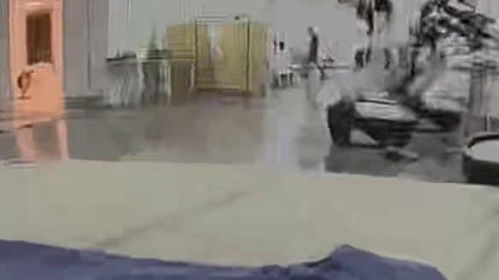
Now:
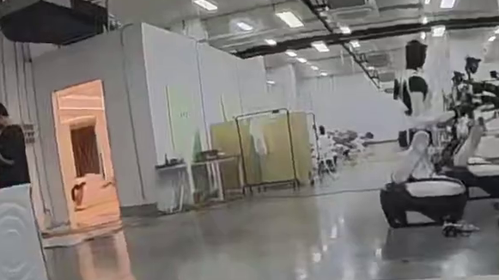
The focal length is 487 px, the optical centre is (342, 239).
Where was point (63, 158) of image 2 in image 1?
[14, 43]
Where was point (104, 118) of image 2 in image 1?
[61, 6]
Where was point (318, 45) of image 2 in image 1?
out of view
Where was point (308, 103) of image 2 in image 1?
[272, 16]
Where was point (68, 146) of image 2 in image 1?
[21, 32]
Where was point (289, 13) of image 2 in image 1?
out of view
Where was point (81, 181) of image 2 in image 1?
[30, 69]
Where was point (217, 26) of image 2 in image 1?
out of view
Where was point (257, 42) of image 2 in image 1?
out of view
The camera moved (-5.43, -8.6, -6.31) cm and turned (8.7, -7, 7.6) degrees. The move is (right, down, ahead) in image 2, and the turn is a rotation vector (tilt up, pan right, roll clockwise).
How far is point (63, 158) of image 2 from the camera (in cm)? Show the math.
Match in image 1: (14, 43)
Lens distortion: too large to triangulate
Depth ≈ 719.6 cm
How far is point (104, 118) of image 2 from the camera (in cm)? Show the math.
Match in image 1: (61, 6)
Lens distortion: too large to triangulate
Depth ≈ 697.4 cm
